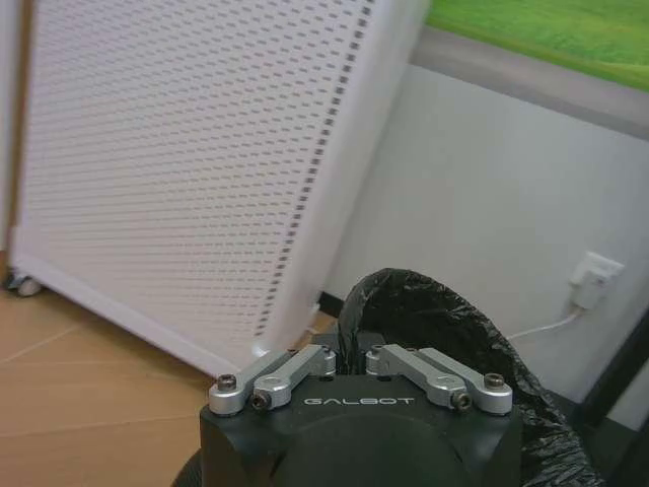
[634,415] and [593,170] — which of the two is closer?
[593,170]

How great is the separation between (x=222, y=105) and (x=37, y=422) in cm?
52.8

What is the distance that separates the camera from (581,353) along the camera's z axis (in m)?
0.983

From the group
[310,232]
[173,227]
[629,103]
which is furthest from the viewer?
[629,103]

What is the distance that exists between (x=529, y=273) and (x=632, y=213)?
248 mm

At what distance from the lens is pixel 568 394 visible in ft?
3.312

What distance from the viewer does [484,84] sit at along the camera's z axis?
3.003 ft

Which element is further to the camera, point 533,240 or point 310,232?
point 533,240

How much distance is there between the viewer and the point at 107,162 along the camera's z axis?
682mm

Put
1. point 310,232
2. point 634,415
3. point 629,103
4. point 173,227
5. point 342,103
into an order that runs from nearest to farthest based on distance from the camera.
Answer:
point 342,103
point 310,232
point 173,227
point 629,103
point 634,415

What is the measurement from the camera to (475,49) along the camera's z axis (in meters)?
0.904

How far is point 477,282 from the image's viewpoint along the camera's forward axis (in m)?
1.022

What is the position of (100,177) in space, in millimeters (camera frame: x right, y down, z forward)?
(-392, -129, 694)

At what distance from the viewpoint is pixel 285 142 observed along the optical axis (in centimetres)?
57.2

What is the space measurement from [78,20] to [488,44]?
2.663 feet

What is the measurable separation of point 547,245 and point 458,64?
0.474m

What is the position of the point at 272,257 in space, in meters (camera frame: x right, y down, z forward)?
(-0.083, 0.010, 0.621)

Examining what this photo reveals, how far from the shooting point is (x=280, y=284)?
630 millimetres

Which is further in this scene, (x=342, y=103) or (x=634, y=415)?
(x=634, y=415)

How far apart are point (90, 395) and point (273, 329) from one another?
0.311 m

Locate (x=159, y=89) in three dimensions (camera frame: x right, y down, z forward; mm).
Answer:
(-258, -250, 617)

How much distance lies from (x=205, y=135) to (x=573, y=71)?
790 millimetres

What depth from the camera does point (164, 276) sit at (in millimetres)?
697
